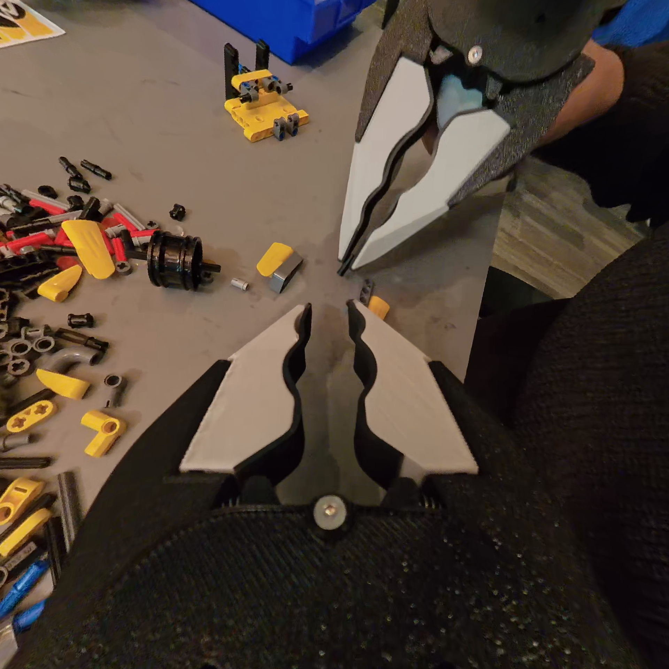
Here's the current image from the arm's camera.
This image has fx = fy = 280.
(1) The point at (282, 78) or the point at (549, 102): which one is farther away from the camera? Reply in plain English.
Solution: The point at (282, 78) is further away.
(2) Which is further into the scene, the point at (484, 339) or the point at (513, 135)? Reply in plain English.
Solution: The point at (484, 339) is deeper.
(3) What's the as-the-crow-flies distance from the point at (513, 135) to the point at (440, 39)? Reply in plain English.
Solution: Around 55 mm.
